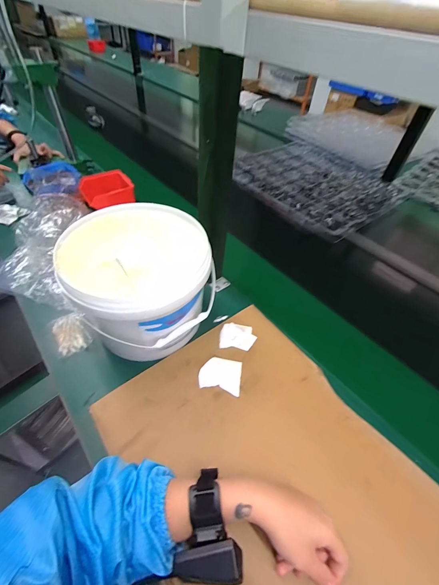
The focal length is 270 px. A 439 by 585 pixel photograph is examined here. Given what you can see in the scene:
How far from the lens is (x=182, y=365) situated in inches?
18.57

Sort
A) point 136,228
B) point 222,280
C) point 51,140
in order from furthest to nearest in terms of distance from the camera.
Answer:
point 51,140, point 222,280, point 136,228

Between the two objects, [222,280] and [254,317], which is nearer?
[254,317]

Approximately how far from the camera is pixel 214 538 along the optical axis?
0.29 meters

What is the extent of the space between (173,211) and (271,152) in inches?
33.80

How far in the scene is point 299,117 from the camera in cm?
134.6

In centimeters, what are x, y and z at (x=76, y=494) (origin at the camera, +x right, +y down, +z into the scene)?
(-16.1, 22.8, 30.1)

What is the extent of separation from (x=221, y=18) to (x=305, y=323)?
559 millimetres

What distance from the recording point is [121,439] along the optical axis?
1.282 ft

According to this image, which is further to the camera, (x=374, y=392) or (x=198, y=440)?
(x=374, y=392)

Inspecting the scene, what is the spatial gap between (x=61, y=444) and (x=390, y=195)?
147.1 cm

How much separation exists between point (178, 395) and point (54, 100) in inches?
37.35

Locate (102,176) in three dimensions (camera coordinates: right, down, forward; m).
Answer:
(-0.352, -0.351, 0.806)

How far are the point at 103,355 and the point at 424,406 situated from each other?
61.2cm

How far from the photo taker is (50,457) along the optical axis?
0.94 meters

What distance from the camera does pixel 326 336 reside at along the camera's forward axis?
631 millimetres

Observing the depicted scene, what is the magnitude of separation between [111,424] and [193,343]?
185 mm

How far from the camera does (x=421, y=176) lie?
110.1 centimetres

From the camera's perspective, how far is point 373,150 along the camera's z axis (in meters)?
1.19

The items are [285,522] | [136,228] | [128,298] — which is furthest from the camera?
[136,228]

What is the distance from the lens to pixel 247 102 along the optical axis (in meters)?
1.56

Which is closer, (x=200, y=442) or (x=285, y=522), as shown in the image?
(x=285, y=522)

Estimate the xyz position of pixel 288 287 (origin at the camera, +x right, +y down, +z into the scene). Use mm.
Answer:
(170, -13, 656)
